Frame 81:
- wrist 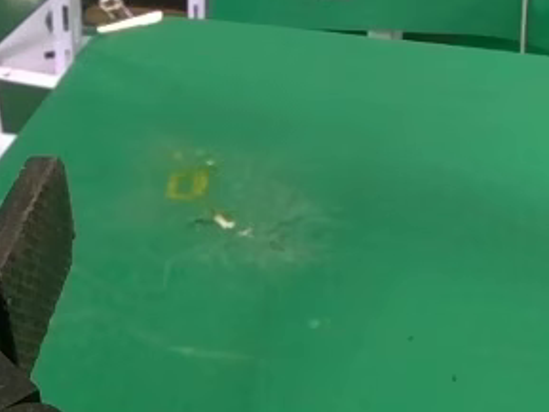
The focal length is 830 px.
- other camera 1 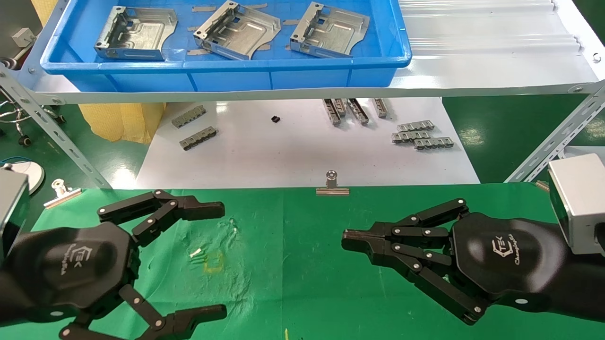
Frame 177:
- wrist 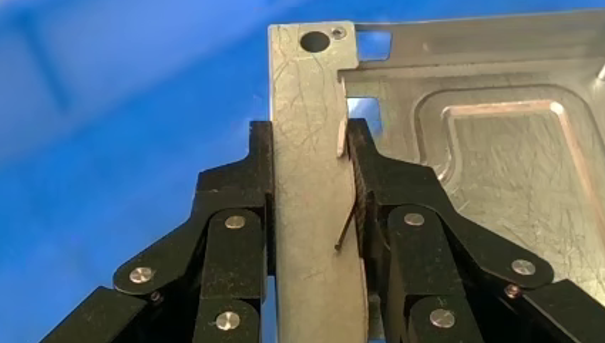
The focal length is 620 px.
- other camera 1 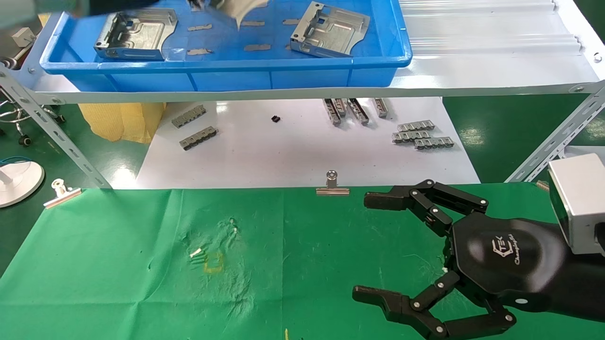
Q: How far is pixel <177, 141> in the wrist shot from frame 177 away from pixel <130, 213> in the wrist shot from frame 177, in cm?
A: Straight line: 4.0 cm.
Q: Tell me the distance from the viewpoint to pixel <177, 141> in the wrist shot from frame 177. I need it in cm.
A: Depth: 27.5 cm.
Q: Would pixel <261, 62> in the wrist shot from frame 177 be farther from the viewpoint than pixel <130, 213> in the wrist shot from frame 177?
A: Yes
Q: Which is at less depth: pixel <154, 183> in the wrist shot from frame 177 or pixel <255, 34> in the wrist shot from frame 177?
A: Pixel <154, 183> in the wrist shot from frame 177 is nearer.
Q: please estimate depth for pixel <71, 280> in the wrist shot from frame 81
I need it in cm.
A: 52.5 cm, roughly.
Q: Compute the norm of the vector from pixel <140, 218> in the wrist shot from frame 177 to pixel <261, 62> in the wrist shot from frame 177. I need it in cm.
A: About 10.0 cm.
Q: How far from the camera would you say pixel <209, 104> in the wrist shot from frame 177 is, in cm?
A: Depth: 28.7 cm.
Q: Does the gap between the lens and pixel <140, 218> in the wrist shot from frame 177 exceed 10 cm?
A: Yes
